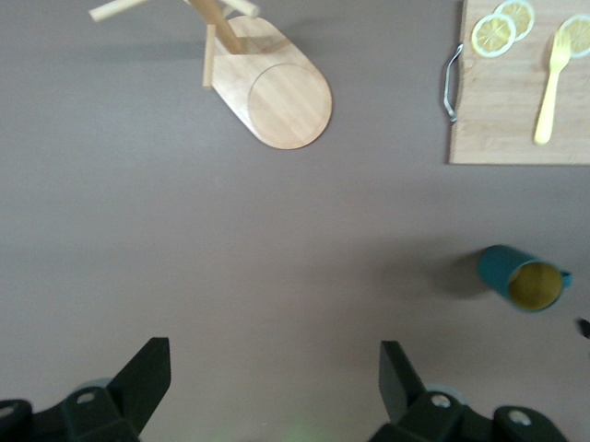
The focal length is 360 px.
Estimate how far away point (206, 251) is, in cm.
60.7
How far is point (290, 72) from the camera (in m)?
0.540
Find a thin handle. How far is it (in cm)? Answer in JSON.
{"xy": [544, 131], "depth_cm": 53.8}
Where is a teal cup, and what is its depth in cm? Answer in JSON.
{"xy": [529, 281], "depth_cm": 56.7}
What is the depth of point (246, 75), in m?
0.542
